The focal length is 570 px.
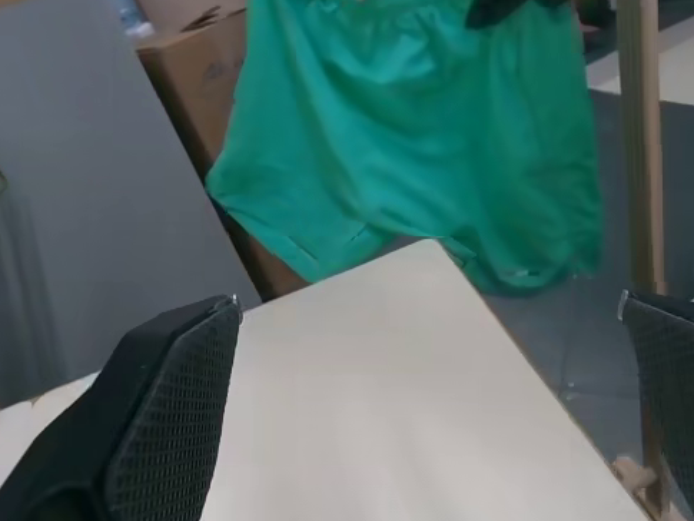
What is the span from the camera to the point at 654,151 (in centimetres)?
52.3

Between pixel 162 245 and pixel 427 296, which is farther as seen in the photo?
pixel 162 245

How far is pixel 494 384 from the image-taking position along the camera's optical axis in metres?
0.357

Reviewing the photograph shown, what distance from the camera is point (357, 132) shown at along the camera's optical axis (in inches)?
21.01

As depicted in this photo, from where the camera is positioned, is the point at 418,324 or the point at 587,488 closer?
the point at 587,488

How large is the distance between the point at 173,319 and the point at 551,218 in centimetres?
52.0

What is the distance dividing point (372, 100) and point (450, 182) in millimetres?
113

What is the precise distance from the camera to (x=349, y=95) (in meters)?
0.519

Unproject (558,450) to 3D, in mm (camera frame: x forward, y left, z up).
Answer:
(302, -116, -105)

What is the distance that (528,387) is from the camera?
0.344 metres

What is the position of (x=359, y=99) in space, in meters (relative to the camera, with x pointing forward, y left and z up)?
(0.520, -0.012, 0.148)

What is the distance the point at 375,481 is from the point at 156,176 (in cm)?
66.2

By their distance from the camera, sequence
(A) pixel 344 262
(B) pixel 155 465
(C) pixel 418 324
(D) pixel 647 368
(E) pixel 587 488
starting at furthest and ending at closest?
(A) pixel 344 262 > (C) pixel 418 324 > (E) pixel 587 488 > (D) pixel 647 368 > (B) pixel 155 465

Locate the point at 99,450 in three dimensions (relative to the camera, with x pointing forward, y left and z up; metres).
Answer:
(0.062, 0.026, -0.020)

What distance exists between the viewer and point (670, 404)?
8.7 cm

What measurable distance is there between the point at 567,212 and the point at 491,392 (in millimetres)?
270

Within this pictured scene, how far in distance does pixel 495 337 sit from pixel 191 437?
336mm

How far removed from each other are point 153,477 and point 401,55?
1.575 ft

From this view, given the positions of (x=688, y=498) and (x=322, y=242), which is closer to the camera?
(x=688, y=498)

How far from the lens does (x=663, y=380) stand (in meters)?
0.088

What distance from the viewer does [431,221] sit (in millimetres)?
573

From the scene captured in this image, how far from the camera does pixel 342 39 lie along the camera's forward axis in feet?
1.641

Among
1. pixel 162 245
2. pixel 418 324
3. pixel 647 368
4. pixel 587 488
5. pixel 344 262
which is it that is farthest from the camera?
pixel 162 245
